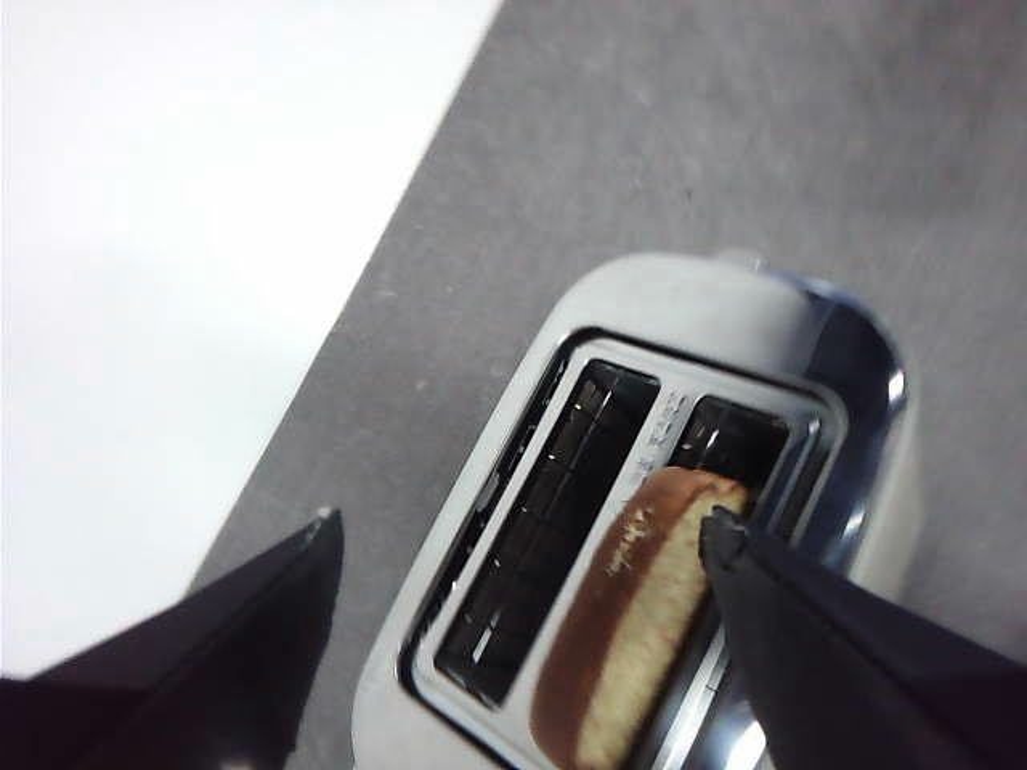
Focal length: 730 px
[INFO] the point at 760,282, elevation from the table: 17.9 cm.
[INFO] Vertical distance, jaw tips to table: 32.0 cm.
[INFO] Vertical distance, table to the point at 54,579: 11.4 cm.
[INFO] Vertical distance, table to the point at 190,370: 9.8 cm.
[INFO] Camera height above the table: 43.7 cm.
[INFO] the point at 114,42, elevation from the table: 25.9 cm.
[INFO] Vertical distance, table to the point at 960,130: 0.0 cm.
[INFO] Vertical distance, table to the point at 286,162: 11.6 cm.
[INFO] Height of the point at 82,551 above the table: 10.5 cm.
